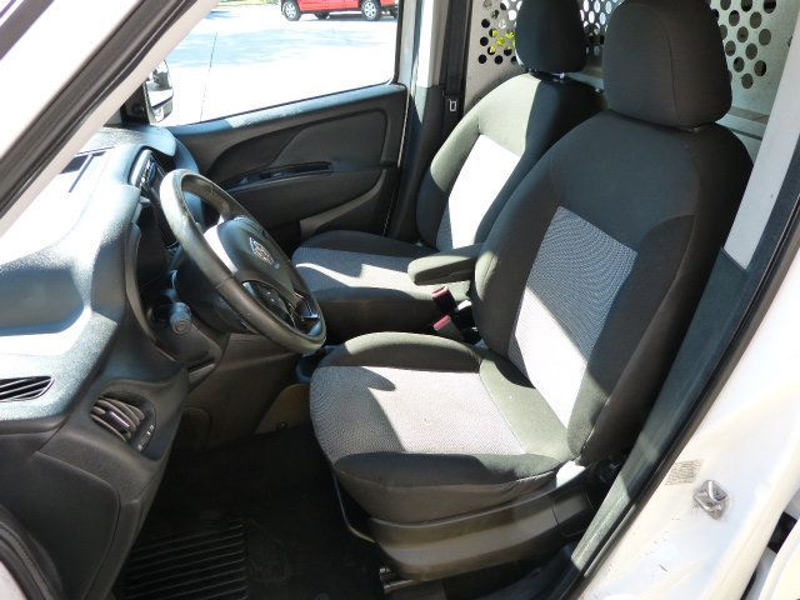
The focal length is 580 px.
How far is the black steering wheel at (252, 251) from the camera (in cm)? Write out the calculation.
Edges: (168, 172), (314, 352)
True size ≈ 39.4 cm
Size in the image = √((314 − 168)² + (352 − 172)²) = 232 px
Distance from the camera = focal length × true size / size in the image = 580 × 39.4 / 232 = 98.5 cm
